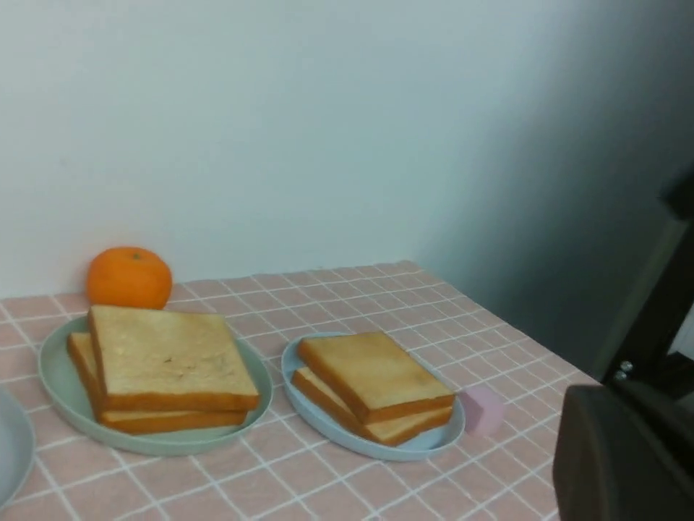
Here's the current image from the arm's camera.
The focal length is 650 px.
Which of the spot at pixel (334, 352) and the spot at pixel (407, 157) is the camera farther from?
The spot at pixel (407, 157)
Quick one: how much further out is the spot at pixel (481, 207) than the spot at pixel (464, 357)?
Approx. 21.1 cm
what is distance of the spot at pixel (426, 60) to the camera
Approx. 78.6 cm
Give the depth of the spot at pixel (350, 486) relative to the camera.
Approx. 53.1 cm
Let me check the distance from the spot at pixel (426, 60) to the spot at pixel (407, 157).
Approx. 12.5 cm
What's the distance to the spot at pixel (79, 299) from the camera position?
Approx. 63.8 cm
